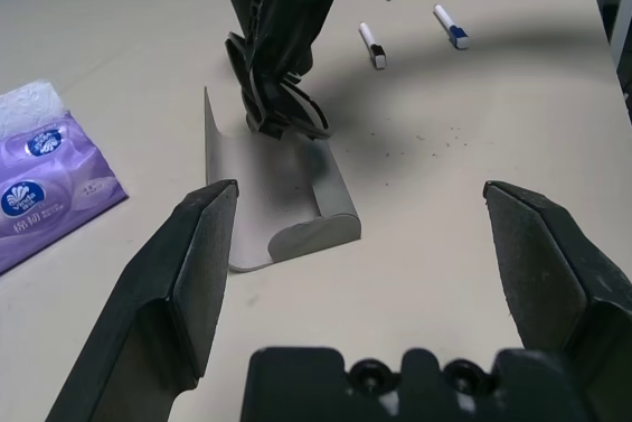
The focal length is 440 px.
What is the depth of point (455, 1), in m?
0.520
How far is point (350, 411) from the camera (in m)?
0.055
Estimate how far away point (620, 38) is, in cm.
137.9
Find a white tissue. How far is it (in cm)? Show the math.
Position in the image: (32, 105)
Endpoints: (5, 94), (20, 131)
Span in pixels = √((20 − 5)² + (131 − 94)²) = 40 px
Real span ≈ 2.7 cm
Distance from the camera = focal length × real span ÷ span in pixels = 440 × 2.7 ÷ 40 = 29.7 cm
